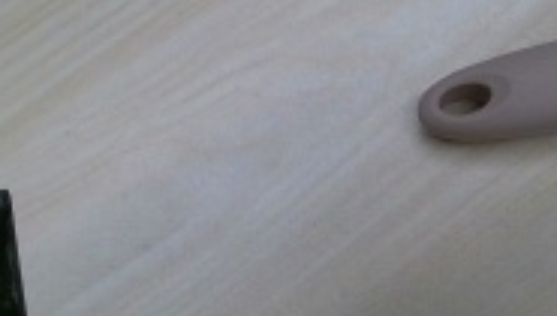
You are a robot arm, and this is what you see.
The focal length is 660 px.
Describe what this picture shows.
A greyish-brown handle with an oval hole comes in from the right over a pale wood-grain surface, with part of something dark at the left edge.
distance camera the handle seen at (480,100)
Roughly 6.7in
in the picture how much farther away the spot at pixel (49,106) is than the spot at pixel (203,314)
Roughly 1.2in
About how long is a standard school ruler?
About 30 centimetres
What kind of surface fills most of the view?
A pale wood-grain surface
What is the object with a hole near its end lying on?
The greyish-brown handle is lying on a pale wood-grain surface.
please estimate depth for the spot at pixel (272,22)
Roughly 7.6in
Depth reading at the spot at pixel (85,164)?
Roughly 7.5in
